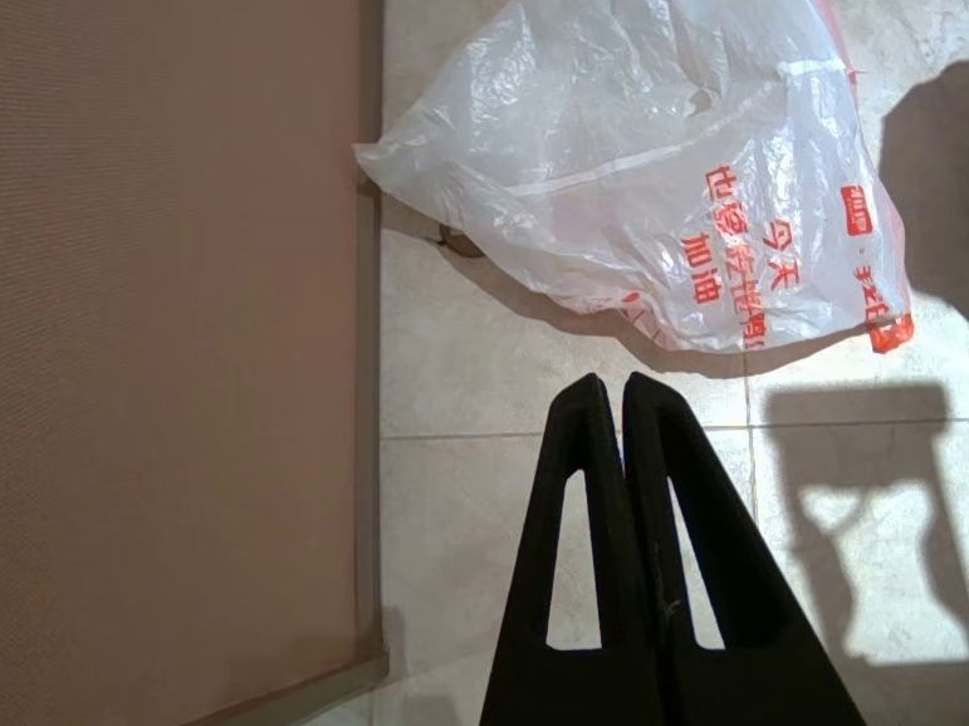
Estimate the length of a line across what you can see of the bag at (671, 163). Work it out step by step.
Actual size ~ 38.0 cm
Endpoints: (361, 163), (871, 163)
Size in the image = 871 - 361 = 510 px
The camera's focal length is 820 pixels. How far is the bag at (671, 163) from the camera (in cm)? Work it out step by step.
Depth = focal length * actual size / size in the image = 820 * 38.0 / 510 = 61.1 cm
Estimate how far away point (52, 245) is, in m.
0.306
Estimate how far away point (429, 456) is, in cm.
67.4
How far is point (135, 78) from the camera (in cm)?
36.1
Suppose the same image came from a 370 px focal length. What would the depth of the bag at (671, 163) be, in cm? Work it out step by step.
Depth = focal length * actual size / size in the image = 370 * 38.0 / 510 = 27.6 cm
